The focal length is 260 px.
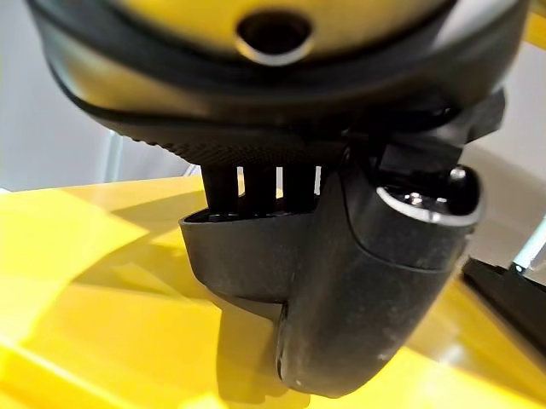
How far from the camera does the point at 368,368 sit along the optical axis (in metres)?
0.07

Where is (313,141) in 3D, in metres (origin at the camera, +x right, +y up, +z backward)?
(0.007, 0.018, -0.063)

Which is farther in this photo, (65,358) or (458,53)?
(65,358)

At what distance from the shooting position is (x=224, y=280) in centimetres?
9.8

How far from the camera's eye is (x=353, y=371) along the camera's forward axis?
3.00 inches

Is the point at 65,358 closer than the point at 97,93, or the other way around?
the point at 97,93

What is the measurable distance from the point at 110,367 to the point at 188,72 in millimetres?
104

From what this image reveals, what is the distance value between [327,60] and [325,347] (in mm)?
71

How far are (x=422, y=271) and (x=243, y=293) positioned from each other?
6.3cm

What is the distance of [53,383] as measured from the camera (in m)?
0.09

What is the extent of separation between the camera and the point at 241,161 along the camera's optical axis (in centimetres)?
8.1

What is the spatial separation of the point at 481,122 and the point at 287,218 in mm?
55

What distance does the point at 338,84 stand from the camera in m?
0.05

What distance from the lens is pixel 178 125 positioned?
0.06 m

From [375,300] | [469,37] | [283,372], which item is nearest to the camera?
[469,37]

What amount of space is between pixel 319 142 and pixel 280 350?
2.74 inches

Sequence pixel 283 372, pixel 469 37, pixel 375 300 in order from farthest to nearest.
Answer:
1. pixel 283 372
2. pixel 375 300
3. pixel 469 37

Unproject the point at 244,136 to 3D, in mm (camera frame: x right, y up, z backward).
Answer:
(-10, 19, -62)

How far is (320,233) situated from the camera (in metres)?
0.07

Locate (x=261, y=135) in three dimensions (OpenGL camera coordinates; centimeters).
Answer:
(-0.6, 1.8, -6.0)

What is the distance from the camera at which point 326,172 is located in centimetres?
7.2
